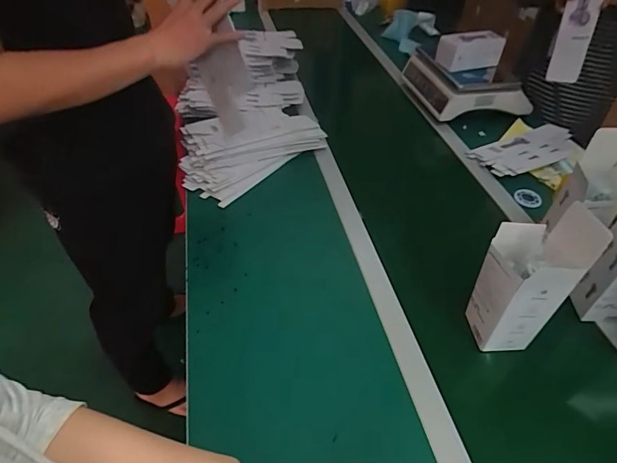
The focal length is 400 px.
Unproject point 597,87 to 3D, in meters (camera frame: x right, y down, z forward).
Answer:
(0.814, -0.407, 1.097)

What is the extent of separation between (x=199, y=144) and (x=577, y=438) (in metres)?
0.943

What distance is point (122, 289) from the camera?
1244 mm

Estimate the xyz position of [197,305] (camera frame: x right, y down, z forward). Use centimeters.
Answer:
(-17.6, 11.6, 64.9)

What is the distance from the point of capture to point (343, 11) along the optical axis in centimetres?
172.1

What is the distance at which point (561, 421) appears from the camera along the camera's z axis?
73.8 centimetres

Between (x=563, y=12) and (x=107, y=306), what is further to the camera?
(x=107, y=306)

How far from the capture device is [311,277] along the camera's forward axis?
704 millimetres

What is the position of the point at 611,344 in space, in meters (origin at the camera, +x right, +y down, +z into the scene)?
(0.511, 0.189, 0.655)

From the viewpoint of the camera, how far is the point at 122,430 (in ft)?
1.169

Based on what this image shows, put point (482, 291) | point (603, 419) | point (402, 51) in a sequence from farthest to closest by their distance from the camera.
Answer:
point (402, 51) → point (603, 419) → point (482, 291)

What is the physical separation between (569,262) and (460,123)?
2.313ft

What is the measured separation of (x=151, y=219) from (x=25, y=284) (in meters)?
1.053

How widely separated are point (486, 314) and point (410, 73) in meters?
0.874

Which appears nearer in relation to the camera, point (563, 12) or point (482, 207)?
point (563, 12)

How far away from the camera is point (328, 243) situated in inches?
30.03

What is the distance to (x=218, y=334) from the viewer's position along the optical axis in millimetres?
634

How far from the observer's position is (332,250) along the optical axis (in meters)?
0.747

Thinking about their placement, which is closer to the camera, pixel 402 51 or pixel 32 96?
pixel 32 96

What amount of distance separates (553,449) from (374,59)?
4.229 feet

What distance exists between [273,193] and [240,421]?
45.8cm

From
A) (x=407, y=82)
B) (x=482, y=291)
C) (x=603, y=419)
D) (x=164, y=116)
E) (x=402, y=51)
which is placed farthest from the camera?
(x=402, y=51)

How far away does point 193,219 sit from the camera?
784 millimetres
